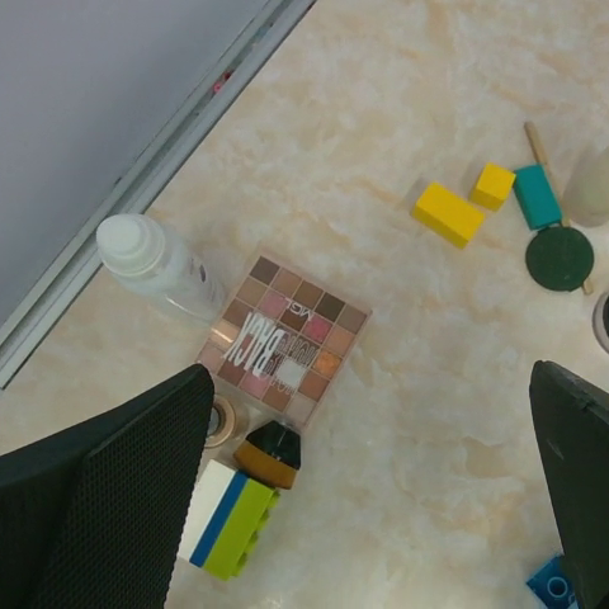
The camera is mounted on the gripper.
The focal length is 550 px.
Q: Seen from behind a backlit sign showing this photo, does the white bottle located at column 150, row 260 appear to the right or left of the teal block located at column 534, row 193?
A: right
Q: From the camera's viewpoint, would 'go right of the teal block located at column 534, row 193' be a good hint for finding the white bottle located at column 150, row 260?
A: no
